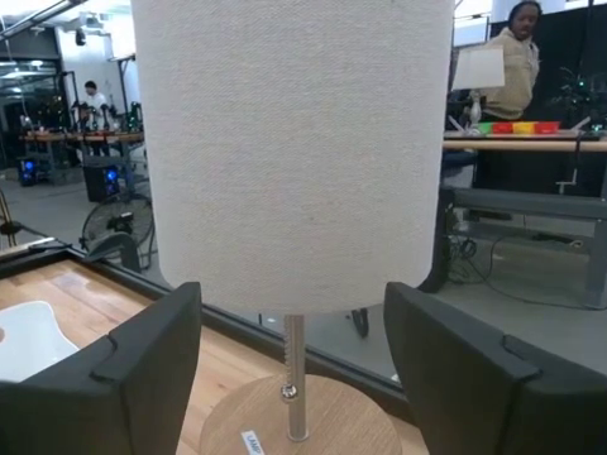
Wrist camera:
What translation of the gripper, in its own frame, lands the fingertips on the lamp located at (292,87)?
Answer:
0.3 centimeters to the right; 5.1 centimeters up; 8.5 centimeters forward
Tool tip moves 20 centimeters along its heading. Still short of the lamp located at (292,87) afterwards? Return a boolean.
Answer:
false
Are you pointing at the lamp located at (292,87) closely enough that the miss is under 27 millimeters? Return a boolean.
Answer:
false
